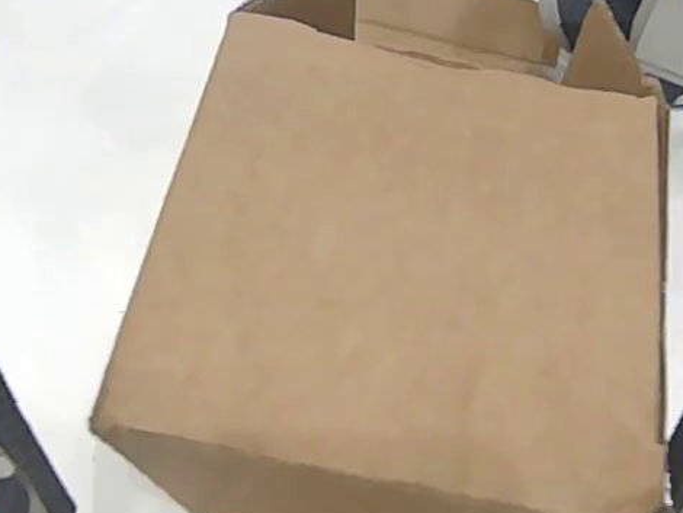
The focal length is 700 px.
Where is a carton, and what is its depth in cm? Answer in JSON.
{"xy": [404, 278], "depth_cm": 10.9}
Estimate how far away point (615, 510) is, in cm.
9.6
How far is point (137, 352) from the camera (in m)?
0.10
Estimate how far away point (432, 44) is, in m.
0.23
